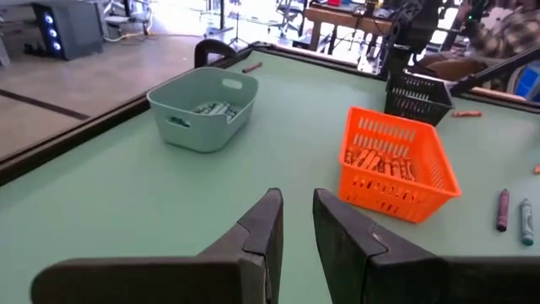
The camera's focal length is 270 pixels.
The scene depth at the orange tray at (402, 138) is 38.4 cm.
Measured in the wrist cam image, the blue crayon at (527, 240)'s vertical distance from the end effector's aim line is 13.2 cm down.
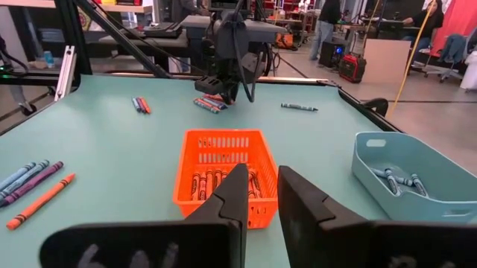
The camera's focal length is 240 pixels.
The scene depth at the orange basket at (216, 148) is 35.7 cm.
Measured in the wrist cam image, the purple crayon at (35, 181)'s vertical distance from the end effector's aim line is 10.7 cm down.
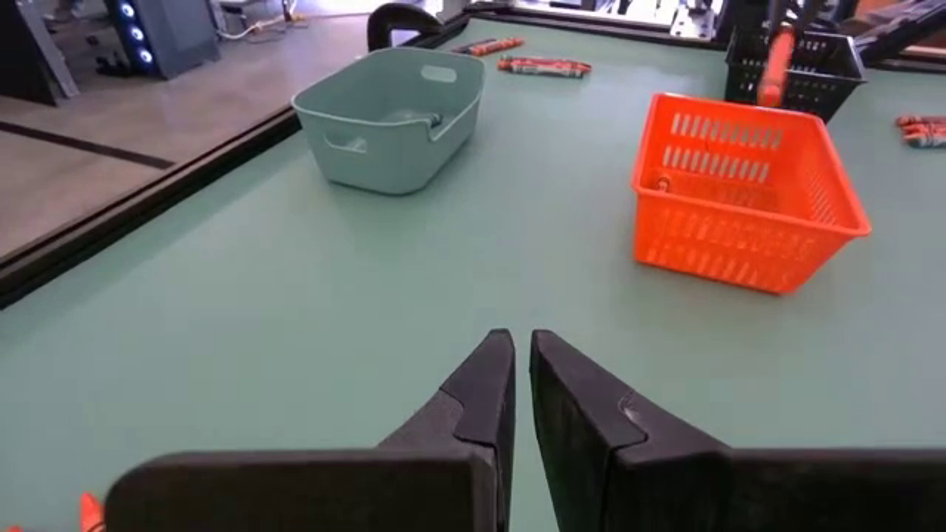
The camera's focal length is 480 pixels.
The scene depth at the orange tray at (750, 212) is 25.8 cm.
